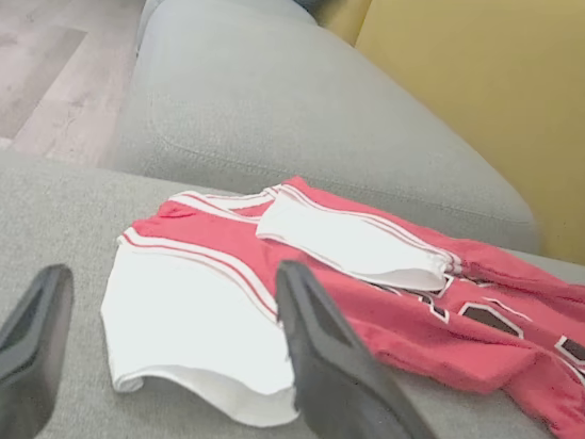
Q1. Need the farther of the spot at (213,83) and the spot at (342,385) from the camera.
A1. the spot at (213,83)

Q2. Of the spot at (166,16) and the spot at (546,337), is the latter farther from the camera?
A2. no

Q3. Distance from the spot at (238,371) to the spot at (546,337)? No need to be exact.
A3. about 0.22 m

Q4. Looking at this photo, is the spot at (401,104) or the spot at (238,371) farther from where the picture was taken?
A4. the spot at (401,104)

